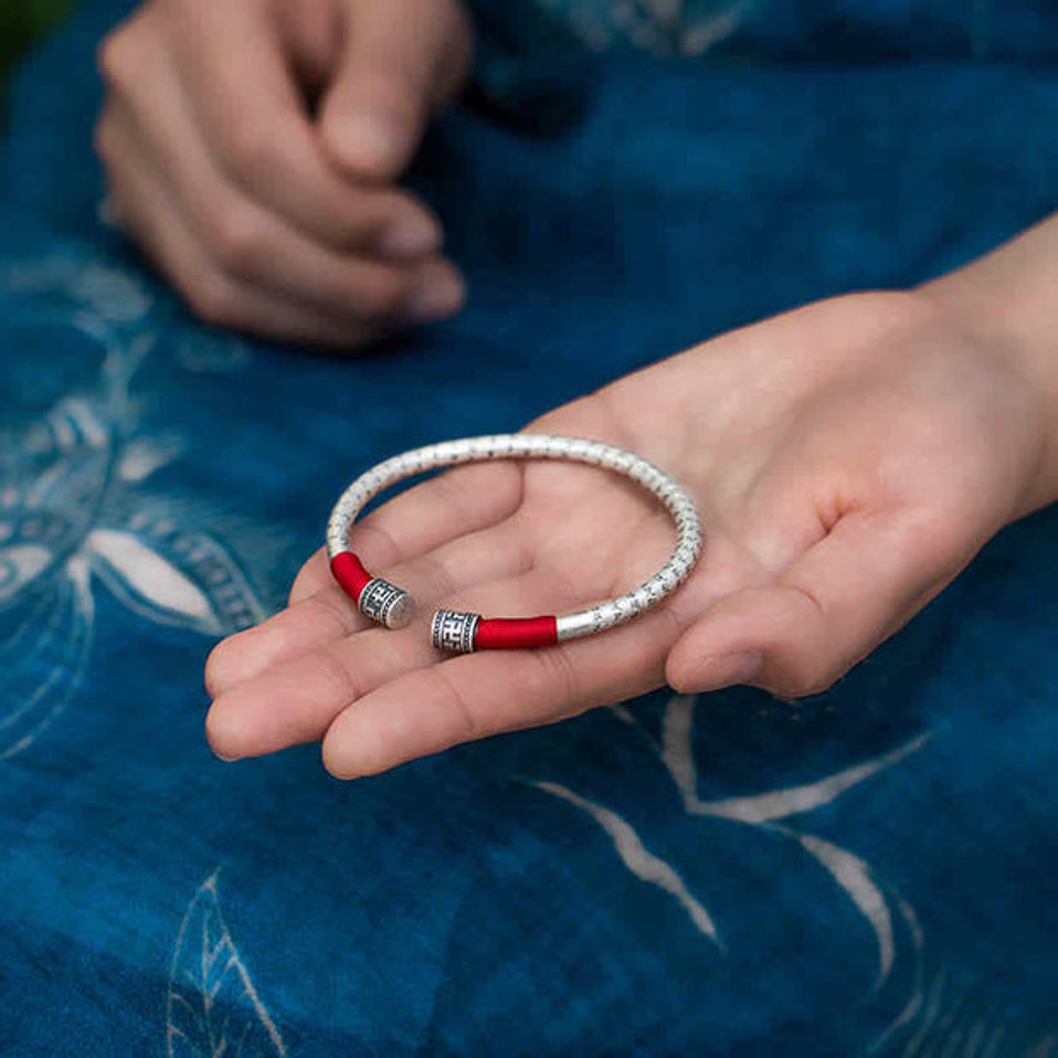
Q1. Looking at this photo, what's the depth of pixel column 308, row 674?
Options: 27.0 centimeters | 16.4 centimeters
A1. 27.0 centimeters

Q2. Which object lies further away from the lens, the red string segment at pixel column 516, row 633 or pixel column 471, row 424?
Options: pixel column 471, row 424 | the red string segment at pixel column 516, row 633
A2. pixel column 471, row 424

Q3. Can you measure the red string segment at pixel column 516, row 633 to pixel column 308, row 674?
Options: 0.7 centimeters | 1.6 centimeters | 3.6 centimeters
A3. 3.6 centimeters

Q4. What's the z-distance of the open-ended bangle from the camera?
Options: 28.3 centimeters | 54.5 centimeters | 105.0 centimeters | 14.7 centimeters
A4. 28.3 centimeters

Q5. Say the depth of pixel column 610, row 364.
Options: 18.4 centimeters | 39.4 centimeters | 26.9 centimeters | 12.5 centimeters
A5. 39.4 centimeters

